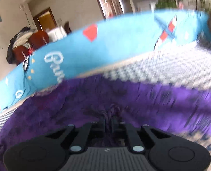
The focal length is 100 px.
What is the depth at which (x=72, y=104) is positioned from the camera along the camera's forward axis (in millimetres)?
271

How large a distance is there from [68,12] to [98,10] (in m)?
1.140

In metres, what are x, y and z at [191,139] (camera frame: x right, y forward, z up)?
(0.145, 0.116, -0.087)

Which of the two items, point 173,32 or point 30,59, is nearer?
point 173,32

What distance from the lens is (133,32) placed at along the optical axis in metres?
0.367

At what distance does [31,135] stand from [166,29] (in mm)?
625

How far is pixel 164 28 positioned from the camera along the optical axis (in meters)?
0.353

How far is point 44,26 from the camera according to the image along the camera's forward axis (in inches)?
130.54

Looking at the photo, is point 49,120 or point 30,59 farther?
point 30,59

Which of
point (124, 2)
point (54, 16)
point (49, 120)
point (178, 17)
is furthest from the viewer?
point (54, 16)

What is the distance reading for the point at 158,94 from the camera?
211 millimetres

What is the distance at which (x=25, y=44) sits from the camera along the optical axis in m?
1.299

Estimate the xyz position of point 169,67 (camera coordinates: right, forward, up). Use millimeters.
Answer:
(194, 280, 58)

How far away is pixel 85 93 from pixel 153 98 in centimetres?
17.5

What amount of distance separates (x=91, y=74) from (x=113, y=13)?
4.621m

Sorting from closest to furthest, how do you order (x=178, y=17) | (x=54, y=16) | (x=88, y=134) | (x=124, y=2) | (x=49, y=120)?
1. (x=88, y=134)
2. (x=49, y=120)
3. (x=178, y=17)
4. (x=124, y=2)
5. (x=54, y=16)

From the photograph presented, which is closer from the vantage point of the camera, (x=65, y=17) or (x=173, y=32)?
(x=173, y=32)

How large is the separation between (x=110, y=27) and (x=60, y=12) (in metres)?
4.196

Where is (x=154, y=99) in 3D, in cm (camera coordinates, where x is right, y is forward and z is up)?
(10.4, 20.6, -2.9)

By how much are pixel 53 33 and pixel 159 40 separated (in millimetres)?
1851

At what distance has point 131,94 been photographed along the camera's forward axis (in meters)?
0.239

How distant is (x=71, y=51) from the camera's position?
0.386 m

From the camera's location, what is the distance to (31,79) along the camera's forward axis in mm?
409
